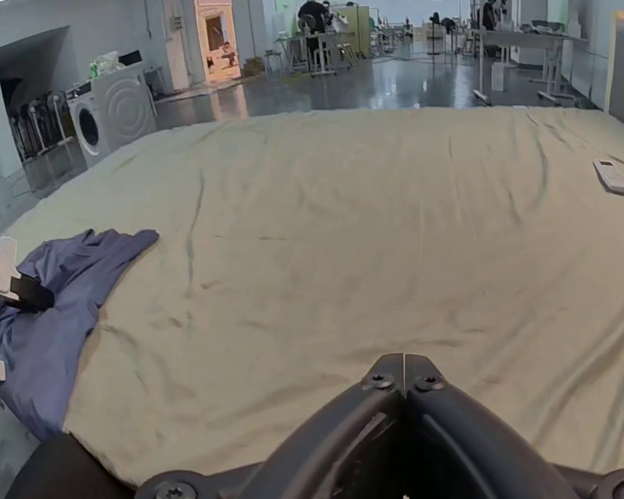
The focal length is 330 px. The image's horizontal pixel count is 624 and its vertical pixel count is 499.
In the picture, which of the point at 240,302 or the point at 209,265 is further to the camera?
the point at 209,265

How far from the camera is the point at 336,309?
370 millimetres

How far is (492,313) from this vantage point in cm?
31.0

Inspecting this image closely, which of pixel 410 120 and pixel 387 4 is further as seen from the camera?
pixel 387 4

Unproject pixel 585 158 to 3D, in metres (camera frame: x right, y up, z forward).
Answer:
(0.580, 0.191, 0.526)

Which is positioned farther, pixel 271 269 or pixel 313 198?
pixel 313 198

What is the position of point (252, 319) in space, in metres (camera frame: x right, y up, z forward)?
(-0.071, -0.080, 0.382)

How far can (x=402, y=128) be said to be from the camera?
83.1 centimetres

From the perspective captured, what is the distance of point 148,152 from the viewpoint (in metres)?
1.127

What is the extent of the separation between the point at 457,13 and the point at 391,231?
24.288 ft

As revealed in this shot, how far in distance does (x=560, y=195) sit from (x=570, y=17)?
142.52 inches

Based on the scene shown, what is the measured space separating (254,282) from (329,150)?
1.483 ft

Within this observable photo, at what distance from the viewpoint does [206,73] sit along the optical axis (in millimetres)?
6984

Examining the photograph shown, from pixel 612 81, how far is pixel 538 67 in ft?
16.695

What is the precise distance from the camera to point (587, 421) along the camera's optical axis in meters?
0.187

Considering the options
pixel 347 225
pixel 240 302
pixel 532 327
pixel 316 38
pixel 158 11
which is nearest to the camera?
pixel 532 327

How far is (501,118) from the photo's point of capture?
0.812 metres

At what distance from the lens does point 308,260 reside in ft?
1.476

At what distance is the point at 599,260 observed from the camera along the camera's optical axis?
1.030ft

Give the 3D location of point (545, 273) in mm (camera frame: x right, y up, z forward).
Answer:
(275, -35, 329)

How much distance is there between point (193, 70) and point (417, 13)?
5298 mm

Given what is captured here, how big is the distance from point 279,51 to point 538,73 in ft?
16.624

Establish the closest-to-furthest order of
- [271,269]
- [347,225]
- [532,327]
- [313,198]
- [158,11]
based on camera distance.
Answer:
[532,327]
[271,269]
[347,225]
[313,198]
[158,11]
